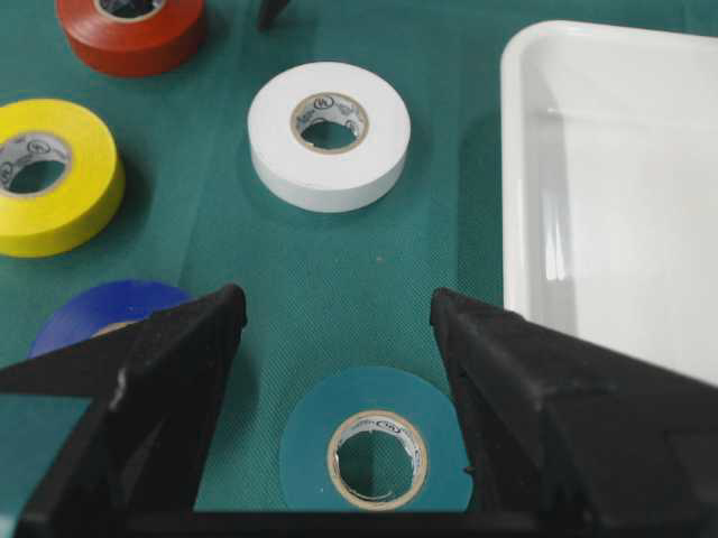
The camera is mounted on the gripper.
distance from the surface at <600, 202> to the surface at <48, 40> is roughly 11.5 inches
From the camera's viewpoint, the farther of the surface at <24, 142> and the surface at <219, 62> is the surface at <219, 62>.
The distance from the camera to the surface at <600, 202> is 13.8 inches.
The vector from the surface at <158, 296> to the surface at <553, 435> has a length of 9.0 inches.
The distance from the camera to the surface at <158, 296> is 11.5 inches.
The vector from the surface at <399, 68> to the surface at <219, 62> has a length of 3.7 inches.
Between the surface at <553, 435> and the surface at <48, 40>, the object deeper in the scene is the surface at <48, 40>.
